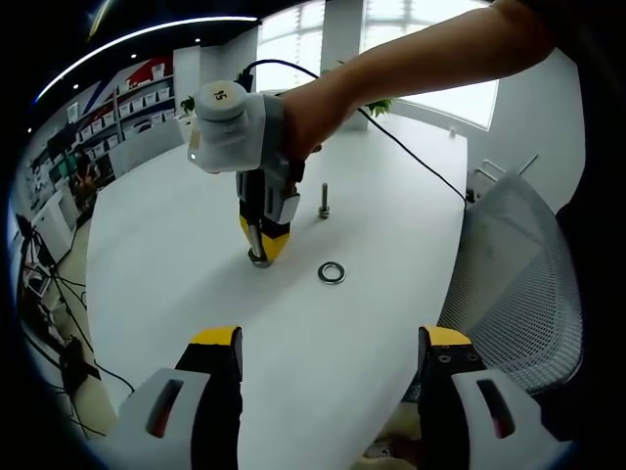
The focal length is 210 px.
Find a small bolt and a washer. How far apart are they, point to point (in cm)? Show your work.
Small bolt: at (325, 211), depth ≈ 34.6 cm
Washer: at (327, 264), depth ≈ 27.2 cm
Offset across the image ≈ 8.1 cm
Depth offset = 34.6 - 27.2 = 7.4 cm
Straight-line distance = √(offset across the image² + depth offset²) = √(8.1² + 7.4²) = 11.0 cm
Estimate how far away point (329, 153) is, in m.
0.614
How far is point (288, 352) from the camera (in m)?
0.183
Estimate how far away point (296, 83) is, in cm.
282.6
